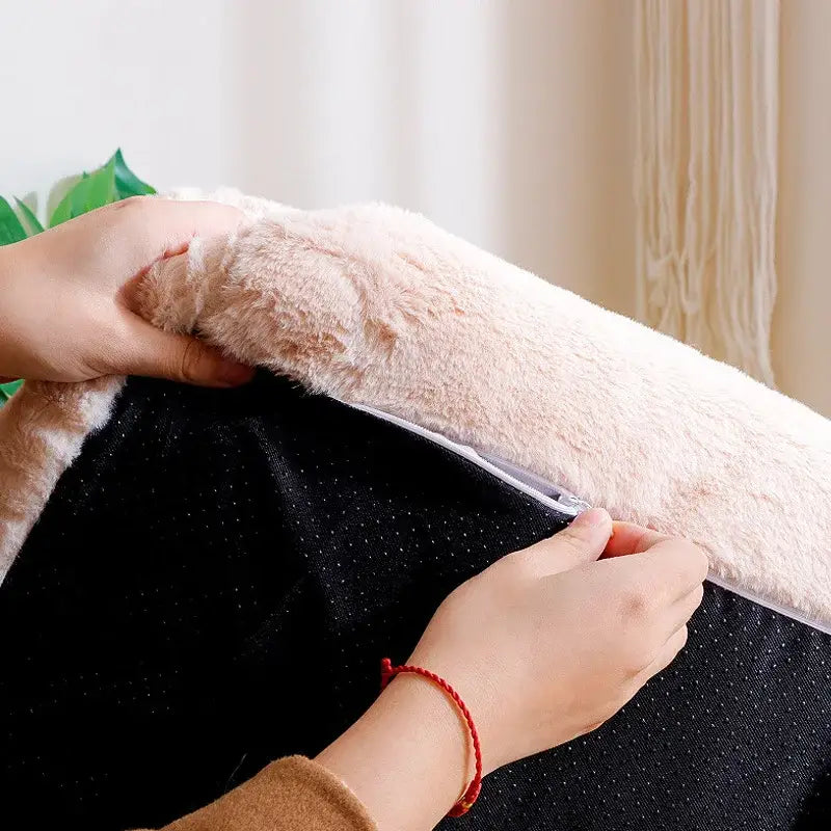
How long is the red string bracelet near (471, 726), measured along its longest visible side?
0.060 metres.
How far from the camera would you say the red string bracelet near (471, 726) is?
0.510 metres.
